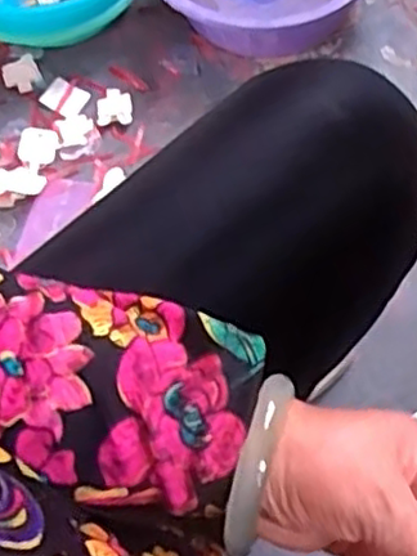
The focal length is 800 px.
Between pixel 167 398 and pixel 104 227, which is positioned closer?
pixel 167 398

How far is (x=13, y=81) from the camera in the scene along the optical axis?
0.976m

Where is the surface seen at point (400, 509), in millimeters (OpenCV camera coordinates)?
(78, 92, 330)

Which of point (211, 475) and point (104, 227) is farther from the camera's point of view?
point (104, 227)

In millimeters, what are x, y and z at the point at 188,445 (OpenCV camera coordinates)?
(-7, 66, 336)

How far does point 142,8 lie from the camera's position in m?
0.978

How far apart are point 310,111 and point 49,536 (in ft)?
0.821

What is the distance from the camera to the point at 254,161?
16.43 inches

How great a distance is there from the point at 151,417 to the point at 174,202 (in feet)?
0.440

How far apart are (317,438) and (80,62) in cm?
75.3

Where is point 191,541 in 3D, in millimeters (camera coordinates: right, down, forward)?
(-7, 116, 379)

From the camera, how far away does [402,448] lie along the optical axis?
1.130 ft

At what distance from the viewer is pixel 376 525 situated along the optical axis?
329mm

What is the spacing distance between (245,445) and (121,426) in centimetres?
5.1

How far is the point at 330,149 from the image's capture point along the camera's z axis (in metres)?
0.414

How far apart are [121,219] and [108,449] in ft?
0.453

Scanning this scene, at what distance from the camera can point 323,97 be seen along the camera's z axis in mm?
410

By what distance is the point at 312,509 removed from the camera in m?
0.332

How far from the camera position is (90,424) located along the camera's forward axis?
1.096ft

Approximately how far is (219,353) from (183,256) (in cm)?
8.6
